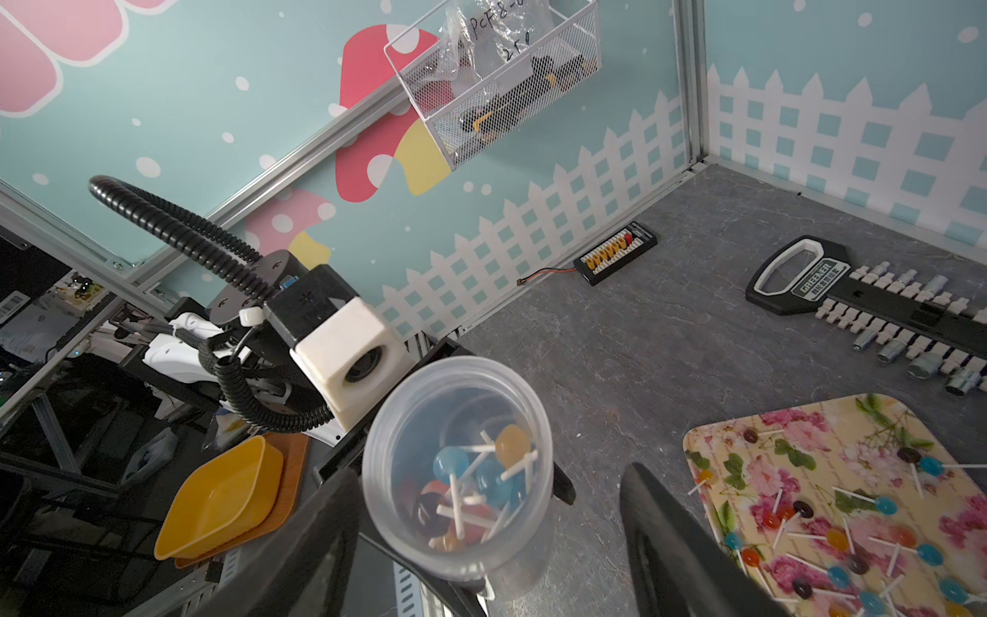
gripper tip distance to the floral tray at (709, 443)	17.3 in.
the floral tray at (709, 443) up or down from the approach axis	Down.
